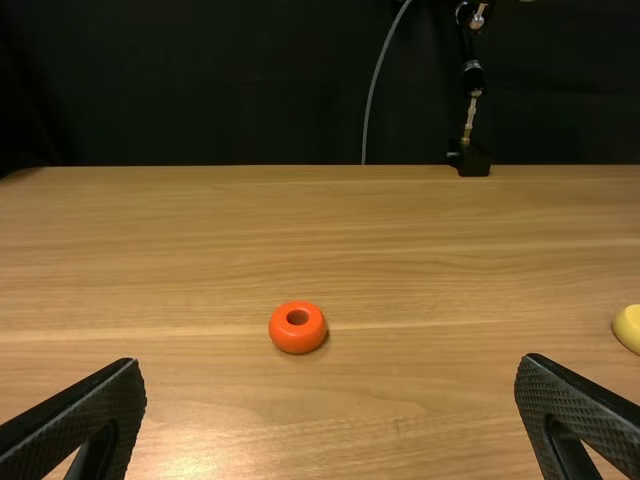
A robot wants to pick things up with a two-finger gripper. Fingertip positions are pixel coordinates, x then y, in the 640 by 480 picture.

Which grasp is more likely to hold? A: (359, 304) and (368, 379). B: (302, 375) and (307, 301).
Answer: B

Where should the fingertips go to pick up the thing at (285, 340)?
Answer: [[255, 335], [338, 332]]

